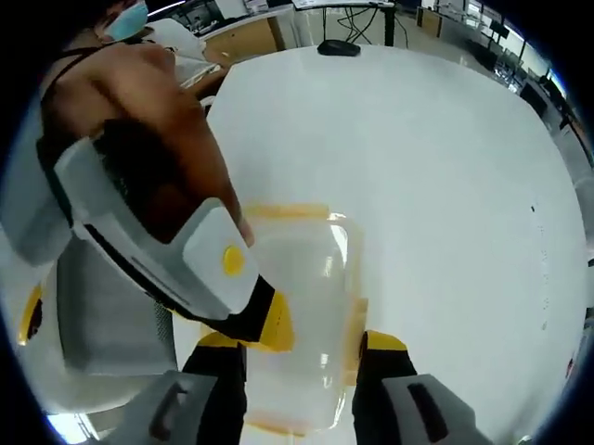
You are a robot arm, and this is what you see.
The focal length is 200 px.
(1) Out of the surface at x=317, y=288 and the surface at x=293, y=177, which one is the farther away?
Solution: The surface at x=293, y=177
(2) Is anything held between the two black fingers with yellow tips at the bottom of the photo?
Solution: No, nothing appears to be held between the two fingers.
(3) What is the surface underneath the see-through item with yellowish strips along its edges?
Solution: It is on a white table.
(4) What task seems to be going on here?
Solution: Someone seems to be using a handheld tool with a yellow tip around a clear, shallow tray.
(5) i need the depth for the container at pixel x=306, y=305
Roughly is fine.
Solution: Roughly 19 cm
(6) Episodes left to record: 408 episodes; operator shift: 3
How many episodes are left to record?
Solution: 408 episodes
